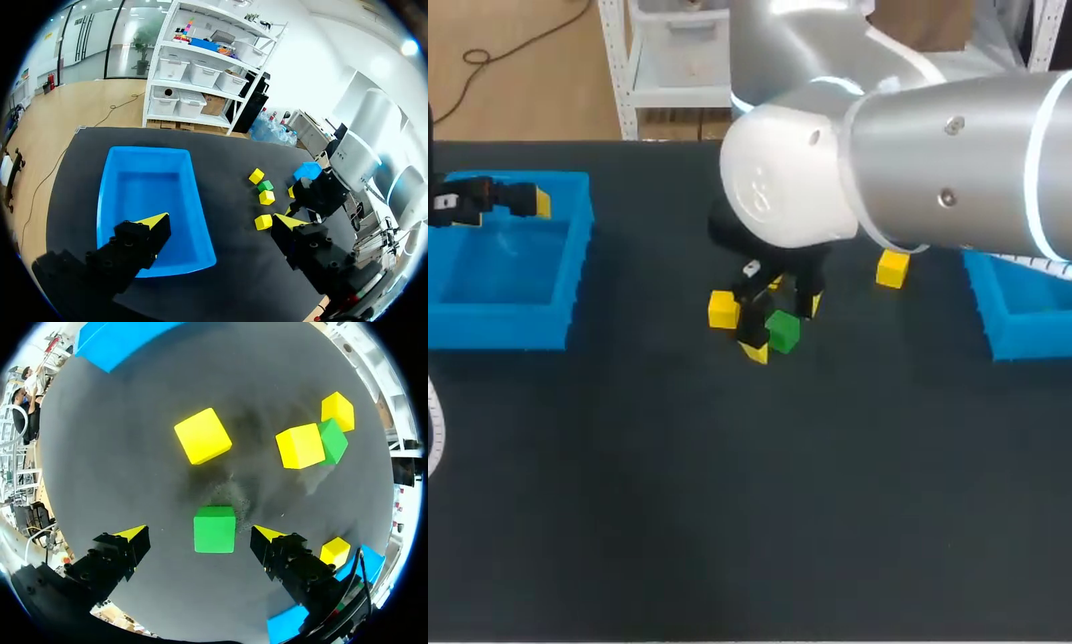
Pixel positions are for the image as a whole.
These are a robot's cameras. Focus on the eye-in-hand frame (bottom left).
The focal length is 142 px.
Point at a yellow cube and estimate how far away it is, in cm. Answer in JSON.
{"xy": [202, 436], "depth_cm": 8.9}
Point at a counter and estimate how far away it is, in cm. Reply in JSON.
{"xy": [120, 476], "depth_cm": 13.1}
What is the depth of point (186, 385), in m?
0.113
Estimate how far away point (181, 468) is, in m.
0.121
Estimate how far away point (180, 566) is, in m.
0.132
